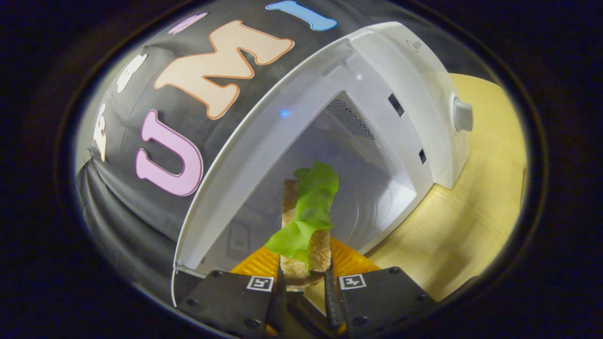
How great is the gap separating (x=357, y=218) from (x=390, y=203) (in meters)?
0.058

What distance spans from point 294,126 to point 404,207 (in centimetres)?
19.1

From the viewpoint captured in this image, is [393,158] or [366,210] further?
[366,210]

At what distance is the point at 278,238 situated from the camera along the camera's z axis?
0.096 m

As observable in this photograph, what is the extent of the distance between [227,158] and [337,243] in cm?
11.1

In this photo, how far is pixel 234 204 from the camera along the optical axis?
87 millimetres

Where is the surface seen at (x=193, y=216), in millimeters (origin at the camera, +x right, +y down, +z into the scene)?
(-76, 35, 81)

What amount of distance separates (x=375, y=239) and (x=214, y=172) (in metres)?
0.215

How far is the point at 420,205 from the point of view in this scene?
18.5cm

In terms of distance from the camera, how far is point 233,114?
33.5 cm

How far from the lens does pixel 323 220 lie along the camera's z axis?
10.4 cm

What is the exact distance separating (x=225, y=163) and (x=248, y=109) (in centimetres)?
33.6

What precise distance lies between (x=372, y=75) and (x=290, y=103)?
6.8 cm

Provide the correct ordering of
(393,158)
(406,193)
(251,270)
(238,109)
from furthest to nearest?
1. (238,109)
2. (406,193)
3. (393,158)
4. (251,270)

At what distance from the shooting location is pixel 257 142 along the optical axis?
0.252 ft

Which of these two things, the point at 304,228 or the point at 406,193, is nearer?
the point at 304,228

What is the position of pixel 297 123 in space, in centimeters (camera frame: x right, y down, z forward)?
(-0.2, -3.1, 8.0)

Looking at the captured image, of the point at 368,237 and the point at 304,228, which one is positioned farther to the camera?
the point at 368,237

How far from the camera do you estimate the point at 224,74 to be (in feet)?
0.889

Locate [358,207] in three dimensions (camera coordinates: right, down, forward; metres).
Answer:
(0.089, 0.062, 0.221)

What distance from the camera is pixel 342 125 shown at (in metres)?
0.159

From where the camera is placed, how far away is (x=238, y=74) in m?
0.285

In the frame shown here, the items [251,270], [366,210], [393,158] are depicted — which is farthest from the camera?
[366,210]
